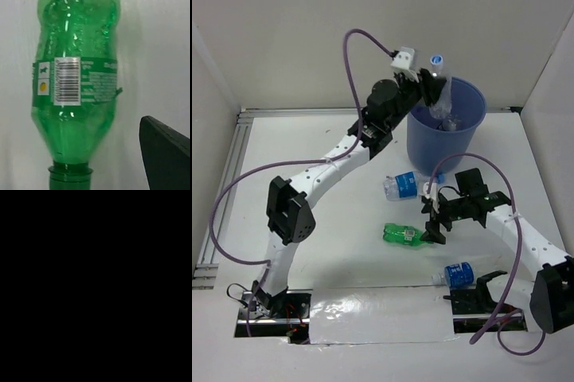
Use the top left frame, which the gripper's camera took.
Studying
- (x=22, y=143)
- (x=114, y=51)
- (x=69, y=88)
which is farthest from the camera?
(x=22, y=143)

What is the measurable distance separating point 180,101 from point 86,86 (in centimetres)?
9.5

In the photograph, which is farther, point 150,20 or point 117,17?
point 150,20

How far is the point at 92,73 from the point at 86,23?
0.034 meters

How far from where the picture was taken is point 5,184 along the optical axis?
245 mm

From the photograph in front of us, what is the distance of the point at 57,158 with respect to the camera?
0.672 feet

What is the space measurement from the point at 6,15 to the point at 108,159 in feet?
0.489

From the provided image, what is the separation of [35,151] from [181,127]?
120mm

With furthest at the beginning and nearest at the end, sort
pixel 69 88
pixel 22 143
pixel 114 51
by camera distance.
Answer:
1. pixel 22 143
2. pixel 114 51
3. pixel 69 88

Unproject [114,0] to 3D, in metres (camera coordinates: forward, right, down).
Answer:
(0.209, 0.013, -0.066)

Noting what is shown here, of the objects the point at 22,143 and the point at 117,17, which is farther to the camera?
the point at 22,143

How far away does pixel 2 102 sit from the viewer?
247 millimetres

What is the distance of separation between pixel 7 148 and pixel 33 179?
34 millimetres

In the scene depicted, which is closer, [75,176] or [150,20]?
[75,176]

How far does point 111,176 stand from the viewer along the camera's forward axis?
0.804 ft

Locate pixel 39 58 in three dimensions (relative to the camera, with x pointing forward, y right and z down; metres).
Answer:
(0.199, -0.038, -0.025)

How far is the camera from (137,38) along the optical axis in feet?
0.814

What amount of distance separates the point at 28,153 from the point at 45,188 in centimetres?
3.2

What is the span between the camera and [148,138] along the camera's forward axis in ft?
0.449

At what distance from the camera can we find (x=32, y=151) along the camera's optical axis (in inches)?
9.67

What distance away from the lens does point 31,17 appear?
0.249m

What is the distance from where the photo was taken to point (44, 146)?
246mm

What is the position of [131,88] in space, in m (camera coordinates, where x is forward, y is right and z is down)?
(0.247, 0.029, -0.006)
